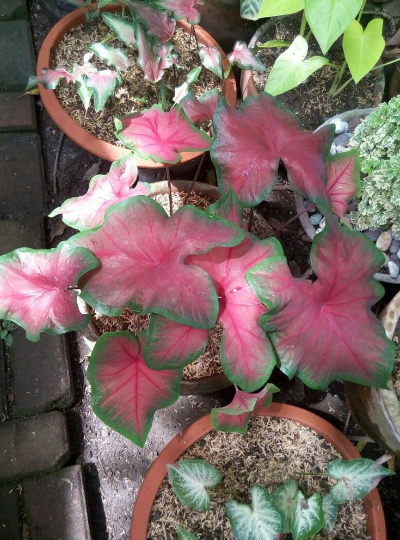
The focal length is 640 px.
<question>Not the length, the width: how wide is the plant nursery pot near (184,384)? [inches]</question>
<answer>about 10.2in</answer>
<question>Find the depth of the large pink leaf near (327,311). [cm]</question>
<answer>about 63.2cm</answer>
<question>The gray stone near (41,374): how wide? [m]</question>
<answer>about 0.105m</answer>
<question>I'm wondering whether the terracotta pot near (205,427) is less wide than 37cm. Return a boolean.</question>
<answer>true</answer>
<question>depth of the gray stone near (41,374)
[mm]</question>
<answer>about 869mm</answer>
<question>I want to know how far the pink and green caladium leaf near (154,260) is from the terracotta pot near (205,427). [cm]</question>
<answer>about 23.7cm</answer>
